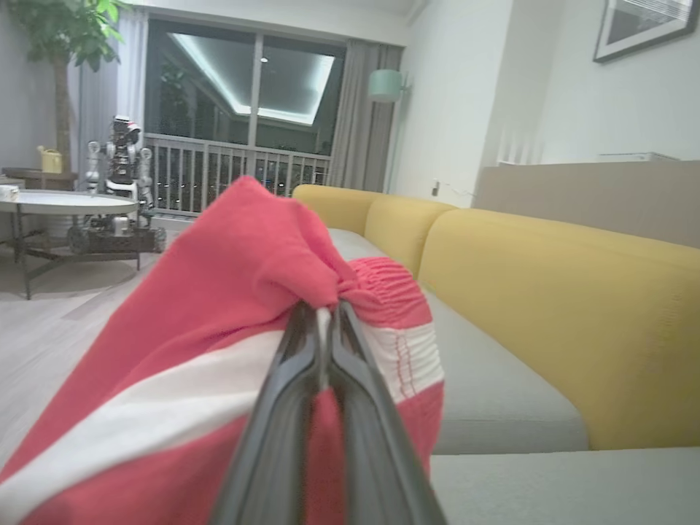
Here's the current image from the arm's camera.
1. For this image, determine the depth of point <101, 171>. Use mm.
Somewhere near 2478 millimetres.
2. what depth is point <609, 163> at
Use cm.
Approximately 120.3 centimetres.
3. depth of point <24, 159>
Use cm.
Approximately 253.4 centimetres.
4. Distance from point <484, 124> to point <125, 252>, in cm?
About 242.7 centimetres.
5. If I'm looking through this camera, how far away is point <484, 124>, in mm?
Close to 1988 millimetres.
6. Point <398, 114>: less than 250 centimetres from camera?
no
